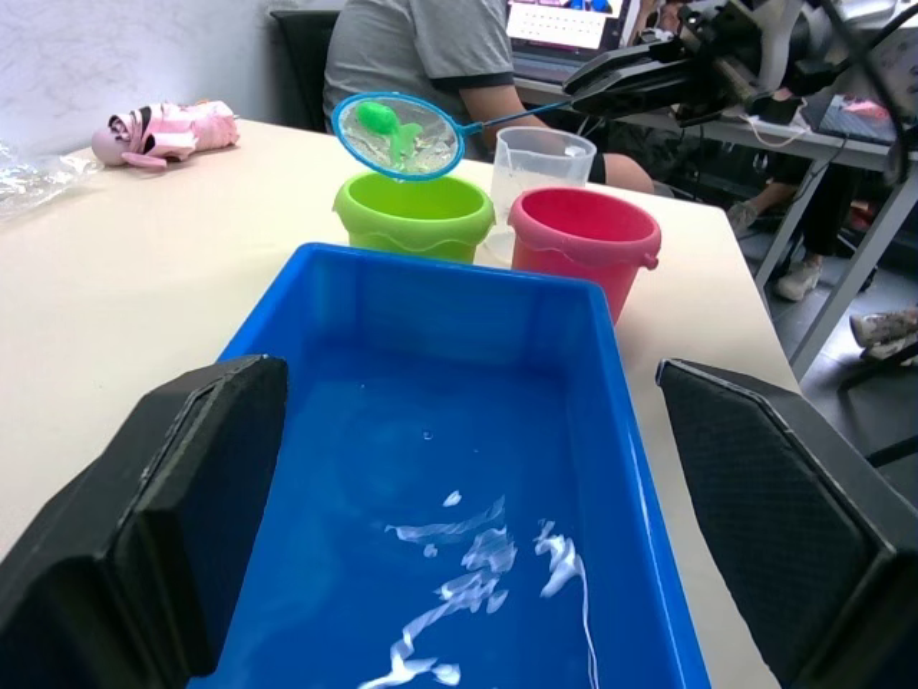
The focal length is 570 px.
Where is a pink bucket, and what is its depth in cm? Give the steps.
Pixel: (555, 236)
Opposite edges: (513, 205), (638, 270)
Size in pixels = √((638 − 513)² + (270 − 205)²) = 141 px
Real size ≈ 9.6 cm
Distance = focal length × real size / size in pixels = 570 × 9.6 / 141 = 38.8 cm
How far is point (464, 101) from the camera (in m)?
0.993
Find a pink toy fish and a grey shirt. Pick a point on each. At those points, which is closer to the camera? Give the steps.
Pink toy fish: pixel (158, 132), depth ≈ 64.1 cm
Grey shirt: pixel (425, 49), depth ≈ 93.6 cm
Comparison: 64.1 < 93.6
Closer: pink toy fish
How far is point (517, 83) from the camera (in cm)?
119.4
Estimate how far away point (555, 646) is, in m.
0.224
